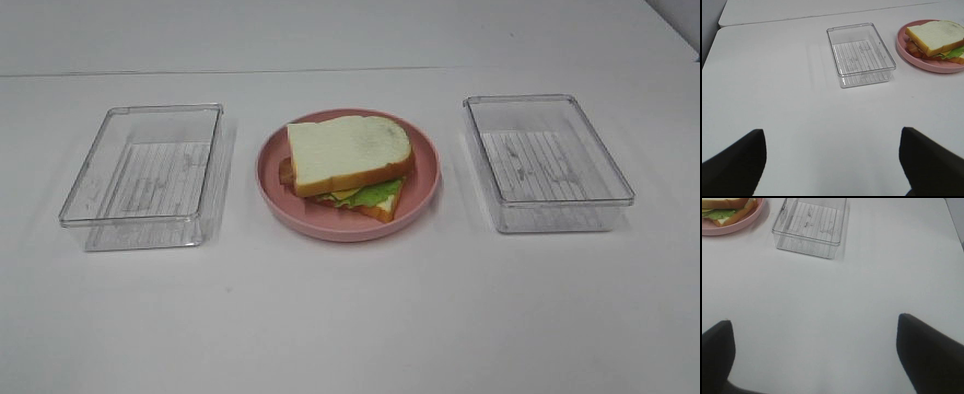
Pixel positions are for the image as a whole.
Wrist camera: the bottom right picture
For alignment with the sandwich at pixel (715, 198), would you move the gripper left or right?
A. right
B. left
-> B.
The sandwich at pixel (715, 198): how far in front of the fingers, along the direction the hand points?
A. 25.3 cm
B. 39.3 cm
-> B.
